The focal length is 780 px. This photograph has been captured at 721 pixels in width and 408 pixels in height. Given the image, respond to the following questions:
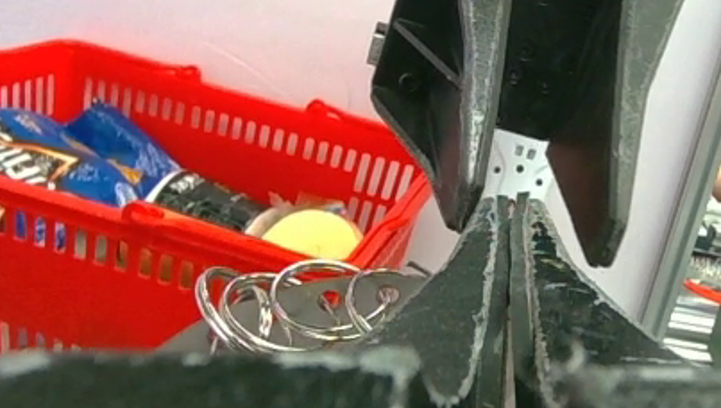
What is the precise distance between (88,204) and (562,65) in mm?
427

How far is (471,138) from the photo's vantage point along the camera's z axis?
0.552ft

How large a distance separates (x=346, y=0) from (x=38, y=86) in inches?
12.81

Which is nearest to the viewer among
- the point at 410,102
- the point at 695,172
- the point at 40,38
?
the point at 410,102

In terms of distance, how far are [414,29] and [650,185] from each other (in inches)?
28.04

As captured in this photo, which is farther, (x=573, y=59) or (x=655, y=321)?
(x=655, y=321)

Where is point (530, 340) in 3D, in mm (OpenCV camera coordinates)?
(19, 15, 85)

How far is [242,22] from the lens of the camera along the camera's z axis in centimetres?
85.7

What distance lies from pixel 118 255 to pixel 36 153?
217 mm

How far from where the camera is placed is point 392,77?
230mm

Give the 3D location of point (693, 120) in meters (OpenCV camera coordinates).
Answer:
(0.373, -0.091, 0.817)

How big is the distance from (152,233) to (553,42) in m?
0.390

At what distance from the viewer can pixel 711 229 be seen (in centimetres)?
128.9

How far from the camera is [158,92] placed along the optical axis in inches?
34.42

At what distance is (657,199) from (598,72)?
72.1cm

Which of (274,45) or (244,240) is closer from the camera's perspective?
(244,240)

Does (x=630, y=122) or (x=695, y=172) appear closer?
(x=630, y=122)

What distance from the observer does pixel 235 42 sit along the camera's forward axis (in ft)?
2.844

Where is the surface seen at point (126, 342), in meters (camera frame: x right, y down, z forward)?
(-0.164, 0.098, 0.621)

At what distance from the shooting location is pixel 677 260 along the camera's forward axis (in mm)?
870

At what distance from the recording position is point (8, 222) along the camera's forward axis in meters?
0.607

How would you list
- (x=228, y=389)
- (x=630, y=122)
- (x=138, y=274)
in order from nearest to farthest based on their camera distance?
(x=228, y=389), (x=630, y=122), (x=138, y=274)

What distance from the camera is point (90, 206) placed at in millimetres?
572
